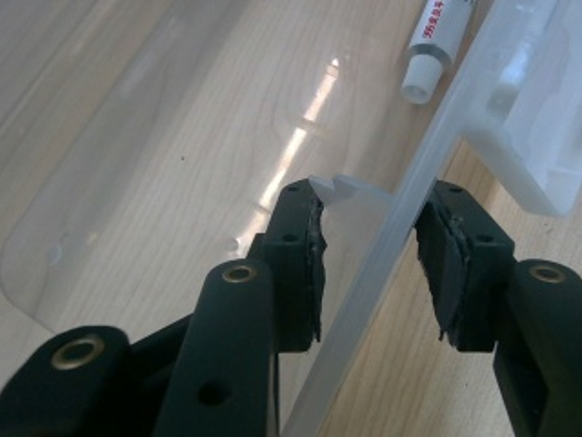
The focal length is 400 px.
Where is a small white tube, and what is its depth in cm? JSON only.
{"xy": [435, 40], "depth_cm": 16.5}
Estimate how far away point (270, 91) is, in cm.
19.5
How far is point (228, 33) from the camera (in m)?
0.207
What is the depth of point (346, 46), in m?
0.197
